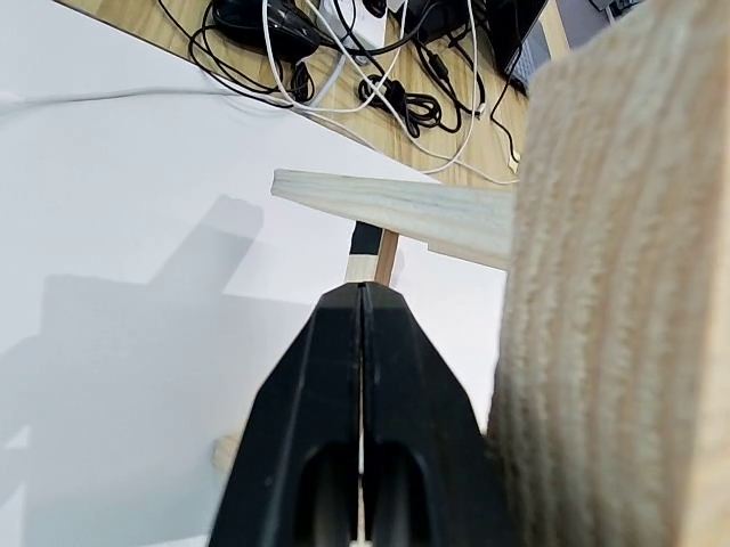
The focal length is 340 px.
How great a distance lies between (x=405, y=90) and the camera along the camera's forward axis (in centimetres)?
45.8

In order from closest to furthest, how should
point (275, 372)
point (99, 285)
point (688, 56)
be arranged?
point (688, 56) → point (275, 372) → point (99, 285)

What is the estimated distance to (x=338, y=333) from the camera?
73 mm

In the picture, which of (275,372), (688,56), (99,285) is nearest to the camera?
(688,56)

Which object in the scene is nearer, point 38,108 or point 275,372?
point 275,372

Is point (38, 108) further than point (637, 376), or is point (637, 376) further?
point (38, 108)

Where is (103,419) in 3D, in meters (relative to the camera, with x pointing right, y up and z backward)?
(-0.159, -0.085, -0.212)

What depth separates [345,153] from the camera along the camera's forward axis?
38.5 centimetres

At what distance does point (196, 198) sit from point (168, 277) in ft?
0.230

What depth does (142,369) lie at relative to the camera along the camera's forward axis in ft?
0.753

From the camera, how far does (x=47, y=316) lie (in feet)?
0.692

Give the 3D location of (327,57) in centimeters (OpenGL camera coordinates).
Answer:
(-4.2, 27.2, -41.9)

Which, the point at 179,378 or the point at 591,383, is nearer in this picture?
the point at 591,383

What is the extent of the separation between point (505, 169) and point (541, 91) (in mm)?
597

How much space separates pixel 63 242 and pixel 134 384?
4.09 inches

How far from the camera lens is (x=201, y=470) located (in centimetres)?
23.2

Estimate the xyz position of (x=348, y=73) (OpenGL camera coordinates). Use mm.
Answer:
(-18, 262, -435)

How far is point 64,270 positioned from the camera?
0.222m

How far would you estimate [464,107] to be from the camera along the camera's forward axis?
56.7cm

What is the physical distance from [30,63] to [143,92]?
74 millimetres

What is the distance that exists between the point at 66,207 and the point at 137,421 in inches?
5.88

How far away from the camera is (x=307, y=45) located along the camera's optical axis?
0.378 metres

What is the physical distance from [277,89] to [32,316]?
29.1cm
